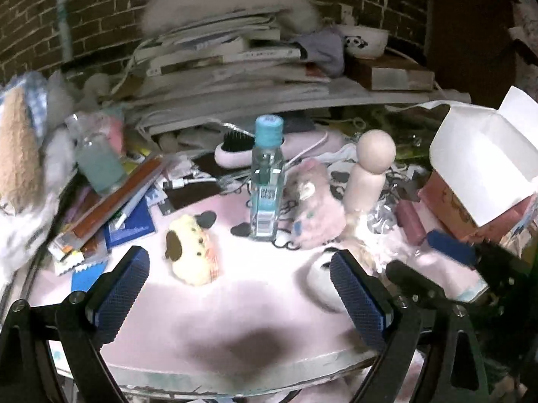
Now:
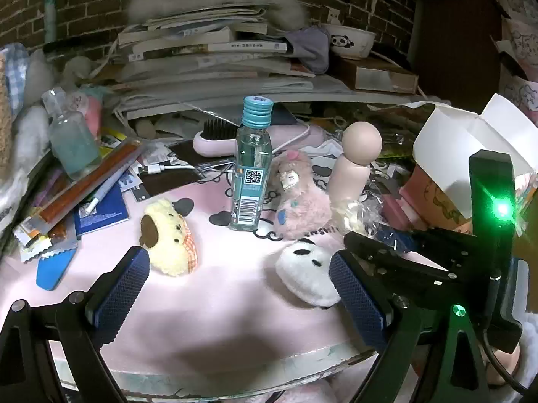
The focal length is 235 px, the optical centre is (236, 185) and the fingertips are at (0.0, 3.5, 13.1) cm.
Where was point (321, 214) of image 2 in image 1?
[334, 225]
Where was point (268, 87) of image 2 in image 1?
[284, 95]
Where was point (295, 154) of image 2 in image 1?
[312, 164]
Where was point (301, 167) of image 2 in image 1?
[317, 177]
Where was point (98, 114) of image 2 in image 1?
[120, 132]
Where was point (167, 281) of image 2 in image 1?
[190, 290]
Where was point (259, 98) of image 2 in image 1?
[269, 118]
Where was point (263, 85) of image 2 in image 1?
[279, 94]
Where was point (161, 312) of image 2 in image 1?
[183, 317]
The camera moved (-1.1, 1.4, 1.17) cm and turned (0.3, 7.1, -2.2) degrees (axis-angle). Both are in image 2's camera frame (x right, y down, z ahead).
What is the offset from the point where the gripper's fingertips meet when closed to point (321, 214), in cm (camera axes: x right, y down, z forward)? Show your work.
Same point in image 1: (334, 225)
Lens distortion: too large to triangulate
Depth ≈ 18.7 cm
Right of the camera ≈ 7.1 cm
Down from the camera ≈ 2.4 cm
Offset = (right, down, depth) - fingertips = (7.1, 2.4, 18.7) - (0.0, 3.5, 13.1) = (7.1, -1.1, 5.6) cm
Between the fingers? no
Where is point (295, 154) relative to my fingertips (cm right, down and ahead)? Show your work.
Same point in image 1: (312, 164)
Lens distortion: small
With the camera's turn undone = (312, 164) rotated by (-0.3, -7.1, 2.2) degrees = (282, 168)
Disparity in y = 168 - 154 = 14 px
Pixels from centre = 168 - 185 = -17 px
Depth = (focal length · move down - pixels from centre · move ahead) / disparity = (235 · 1.4 - (-17) · 1.17) / 14 = (329 - (-19.89)) / 14 = 348.89 / 14 = 24.9 cm
Right of the camera ≈ 6.4 cm
Down from the camera ≈ -3.4 cm
Offset = (right, down, depth) - fingertips = (6.4, -3.4, 24.9) - (0.0, 3.5, 13.1) = (6.4, -6.9, 11.8) cm
Between the fingers? no
